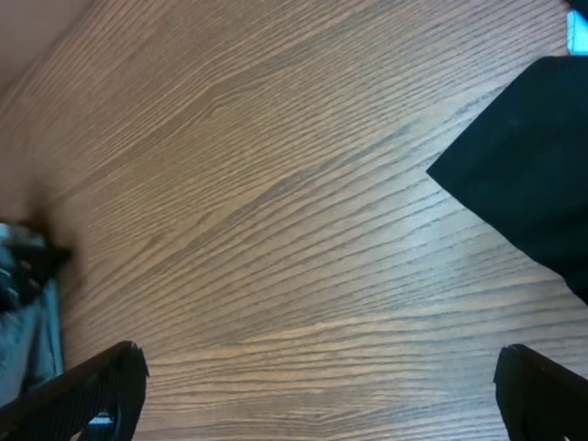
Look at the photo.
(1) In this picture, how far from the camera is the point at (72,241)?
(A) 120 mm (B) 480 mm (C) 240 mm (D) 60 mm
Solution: (B) 480 mm
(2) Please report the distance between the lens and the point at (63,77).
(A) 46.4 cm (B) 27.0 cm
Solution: (A) 46.4 cm
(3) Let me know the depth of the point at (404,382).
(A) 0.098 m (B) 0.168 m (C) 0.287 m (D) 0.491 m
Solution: (C) 0.287 m
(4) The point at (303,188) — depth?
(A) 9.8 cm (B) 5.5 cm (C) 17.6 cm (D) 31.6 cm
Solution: (D) 31.6 cm
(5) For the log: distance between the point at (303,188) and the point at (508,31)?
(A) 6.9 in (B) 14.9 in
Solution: (A) 6.9 in
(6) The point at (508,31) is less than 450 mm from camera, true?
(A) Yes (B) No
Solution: (A) Yes
